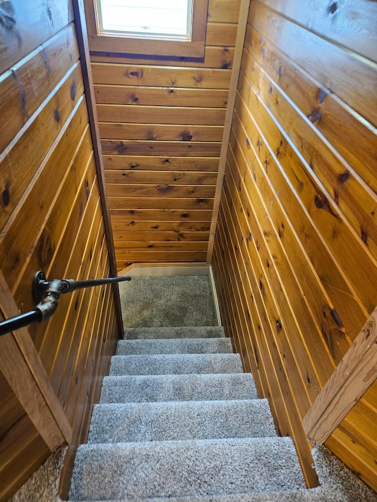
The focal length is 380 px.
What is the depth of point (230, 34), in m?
2.208
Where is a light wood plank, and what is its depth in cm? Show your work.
Pixel: (160, 76)
Endpoints: (93, 72), (230, 79)
Span in pixels = sqrt((230 - 93)**2 + (79 - 72)**2) = 137 px
Actual span ~ 86.1 cm
Distance = focal length * actual span / span in pixels = 380 * 86.1 / 137 = 238.8 cm
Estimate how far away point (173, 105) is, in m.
2.497
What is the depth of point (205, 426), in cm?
165.3
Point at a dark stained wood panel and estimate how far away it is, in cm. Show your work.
Pixel: (160, 96)
Endpoints: (95, 93), (227, 97)
Span in pixels = sqrt((227 - 95)**2 + (97 - 93)**2) = 132 px
Actual span ~ 86.1 cm
Distance = focal length * actual span / span in pixels = 380 * 86.1 / 132 = 247.9 cm
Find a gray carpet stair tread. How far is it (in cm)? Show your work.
Pixel: (184, 469)
Endpoints: (73, 474), (297, 464)
Span in pixels = sqrt((297 - 73)**2 + (474 - 464)**2) = 224 px
Actual span ~ 83.7 cm
Distance = focal length * actual span / span in pixels = 380 * 83.7 / 224 = 142.0 cm
